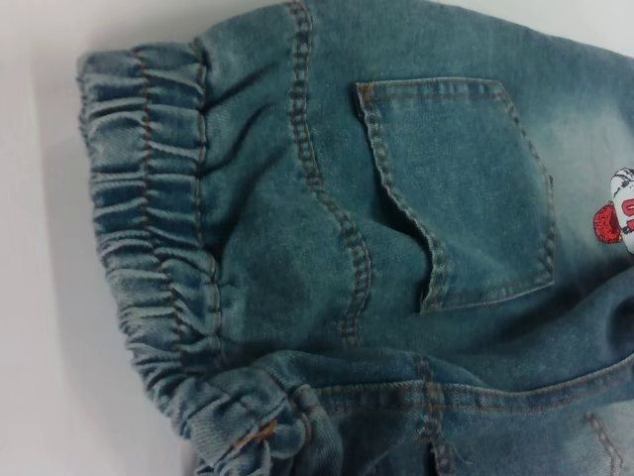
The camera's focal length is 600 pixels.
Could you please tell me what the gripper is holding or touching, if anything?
No gripper is visible in the photo, and nothing can be seen being held.

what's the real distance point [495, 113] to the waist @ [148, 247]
21.5 cm

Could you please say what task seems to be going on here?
It isn't clear from this photo alone, though it may involve handling or folding the garment.

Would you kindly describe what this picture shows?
The picture shows a close-up of blue denim clothing with an elastic gathered waistband, a stitched patch pocket and part of a red and white printed design, lying on a pale surface.

